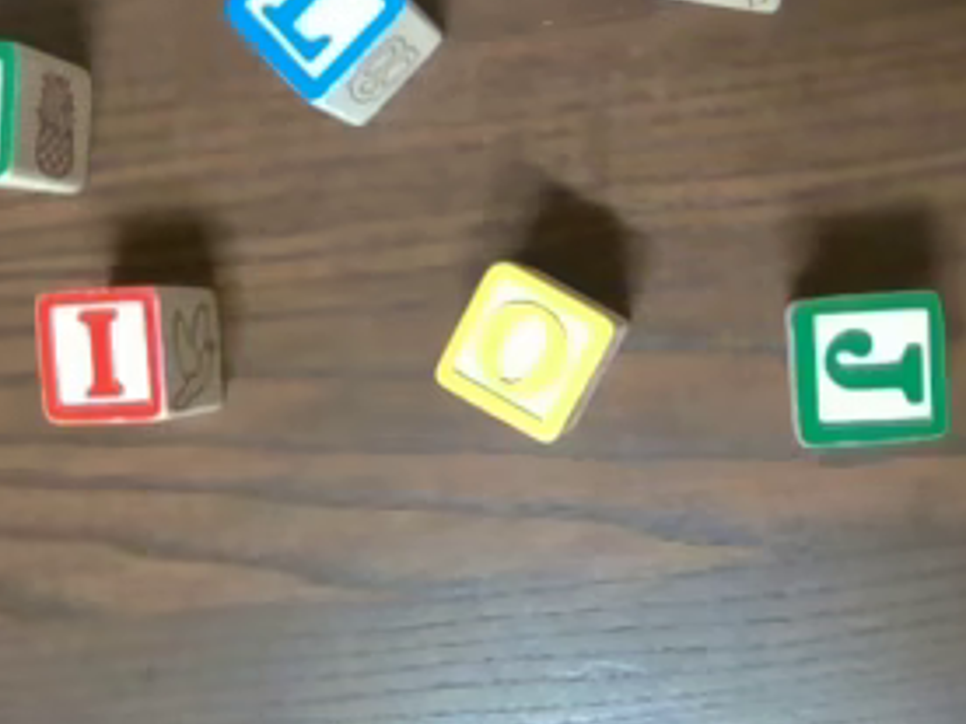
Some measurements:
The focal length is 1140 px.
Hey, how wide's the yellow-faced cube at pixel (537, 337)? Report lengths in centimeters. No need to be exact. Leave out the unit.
3

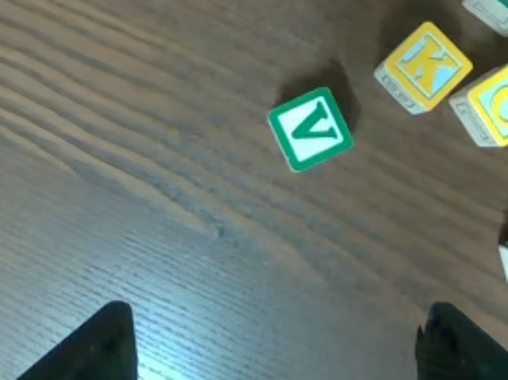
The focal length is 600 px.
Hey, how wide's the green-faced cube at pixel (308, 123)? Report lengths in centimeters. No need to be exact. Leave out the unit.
3

